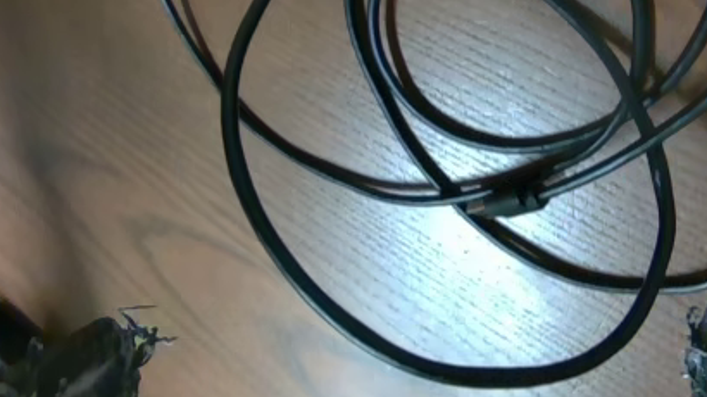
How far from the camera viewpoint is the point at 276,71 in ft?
0.820

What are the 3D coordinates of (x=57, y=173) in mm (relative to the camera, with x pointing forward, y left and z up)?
(368, 187, 16)

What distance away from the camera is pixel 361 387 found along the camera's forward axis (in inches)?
11.80

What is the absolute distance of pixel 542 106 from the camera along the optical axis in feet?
0.642

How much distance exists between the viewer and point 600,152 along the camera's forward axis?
0.190m

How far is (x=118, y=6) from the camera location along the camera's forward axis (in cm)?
28.5

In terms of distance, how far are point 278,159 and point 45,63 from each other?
0.547 ft

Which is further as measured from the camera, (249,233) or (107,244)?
(107,244)

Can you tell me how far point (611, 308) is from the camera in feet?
0.694

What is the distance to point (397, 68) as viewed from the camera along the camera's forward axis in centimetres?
21.9

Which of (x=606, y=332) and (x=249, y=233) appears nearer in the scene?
(x=606, y=332)

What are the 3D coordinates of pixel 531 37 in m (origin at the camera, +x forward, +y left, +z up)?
(0.189, -0.063, 0.056)

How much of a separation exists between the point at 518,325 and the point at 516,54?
0.114 m

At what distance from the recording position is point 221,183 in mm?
296

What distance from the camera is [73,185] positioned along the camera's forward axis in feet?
1.196

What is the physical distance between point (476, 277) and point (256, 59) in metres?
0.137

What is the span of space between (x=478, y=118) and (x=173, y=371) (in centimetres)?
28.2

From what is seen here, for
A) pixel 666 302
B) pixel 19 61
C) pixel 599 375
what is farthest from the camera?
pixel 19 61

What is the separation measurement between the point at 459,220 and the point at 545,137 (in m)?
0.052

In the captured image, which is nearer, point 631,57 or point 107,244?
point 631,57

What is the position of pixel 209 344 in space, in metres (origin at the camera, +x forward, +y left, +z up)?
(0.353, 0.086, -0.088)

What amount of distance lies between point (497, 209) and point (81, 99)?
0.250 meters

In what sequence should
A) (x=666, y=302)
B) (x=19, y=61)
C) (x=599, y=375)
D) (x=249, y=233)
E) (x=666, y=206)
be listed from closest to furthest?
(x=666, y=206), (x=666, y=302), (x=599, y=375), (x=249, y=233), (x=19, y=61)
